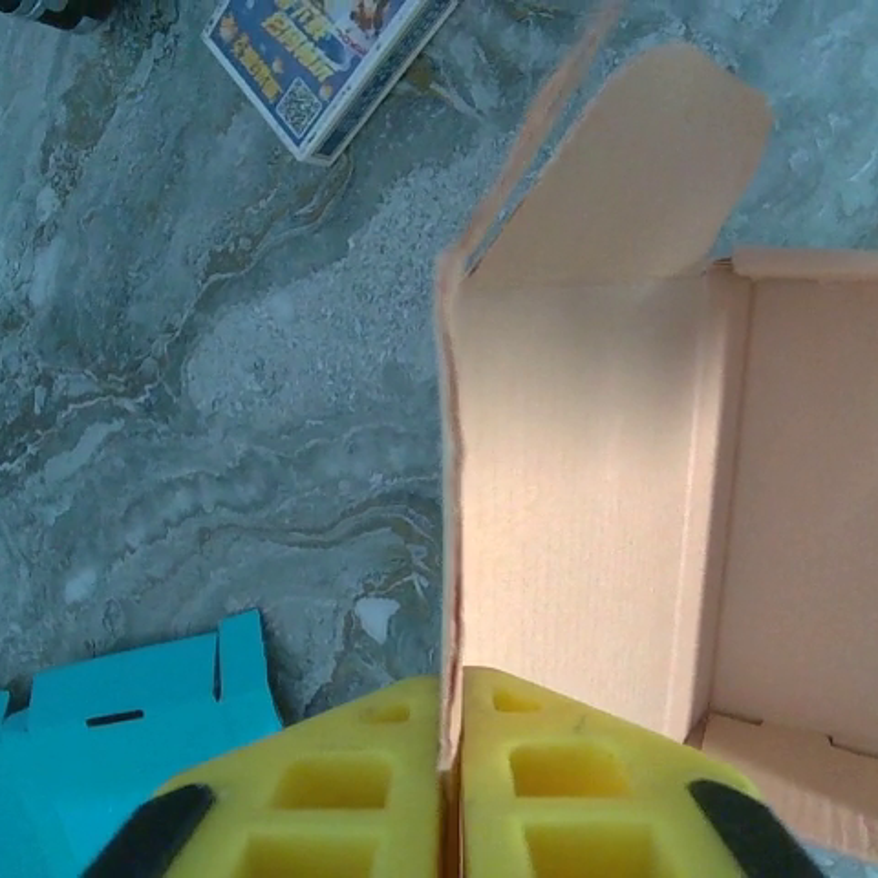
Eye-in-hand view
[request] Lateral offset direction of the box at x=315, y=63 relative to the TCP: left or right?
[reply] Left.
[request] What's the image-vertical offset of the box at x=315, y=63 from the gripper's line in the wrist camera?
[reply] 8.4cm up.
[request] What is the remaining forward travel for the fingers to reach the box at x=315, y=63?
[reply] 18.7cm.
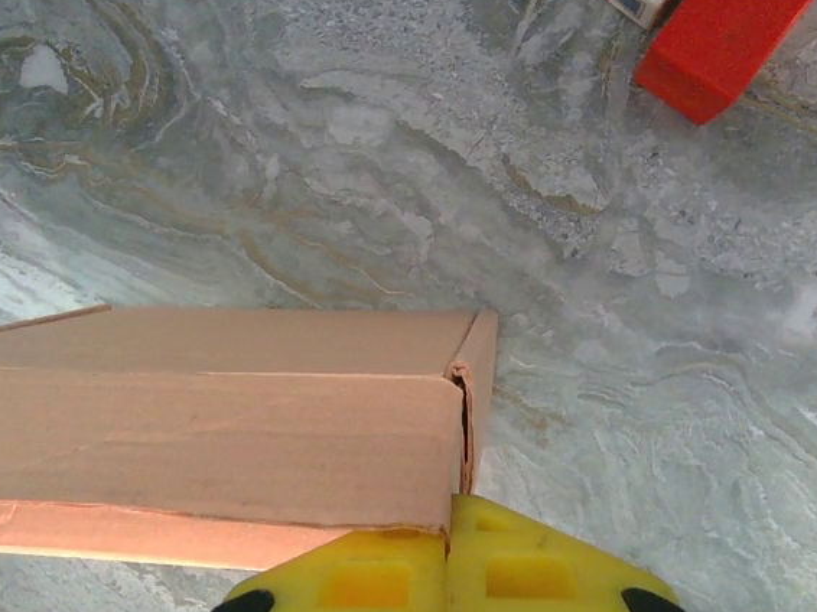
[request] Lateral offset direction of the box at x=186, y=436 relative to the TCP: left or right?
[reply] Left.
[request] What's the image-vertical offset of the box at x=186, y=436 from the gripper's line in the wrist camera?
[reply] 1.1cm up.
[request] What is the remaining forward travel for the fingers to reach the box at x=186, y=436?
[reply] 1.0cm.
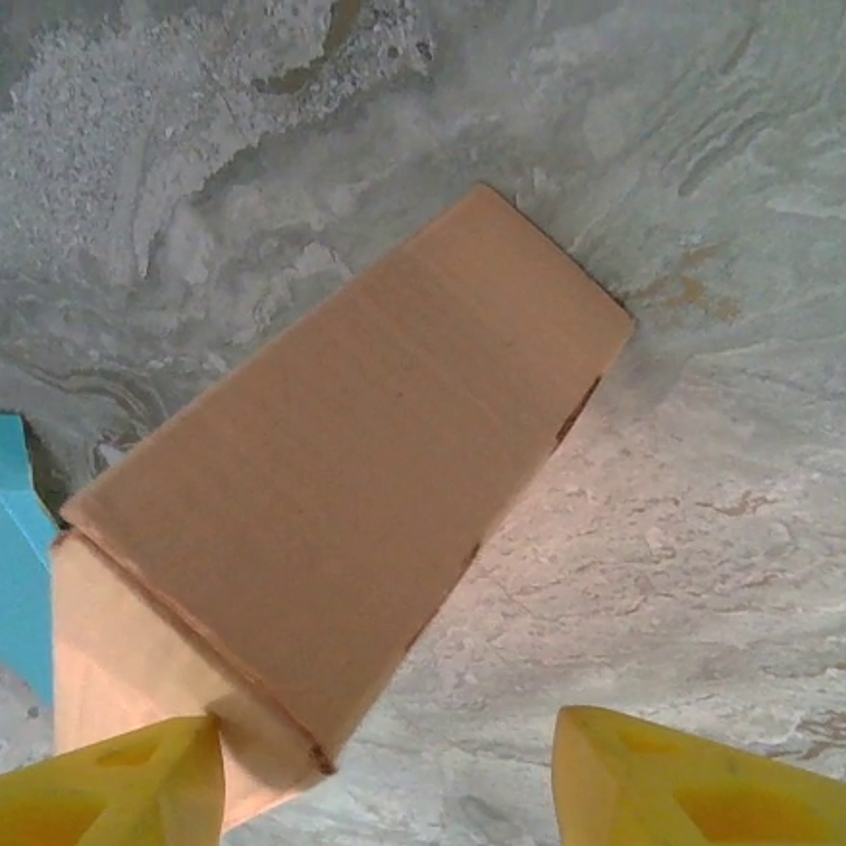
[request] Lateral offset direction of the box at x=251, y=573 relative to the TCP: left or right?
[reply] Left.
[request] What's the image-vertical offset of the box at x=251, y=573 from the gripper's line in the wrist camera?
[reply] 2.2cm up.
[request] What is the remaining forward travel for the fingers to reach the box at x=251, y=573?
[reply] 0.5cm.
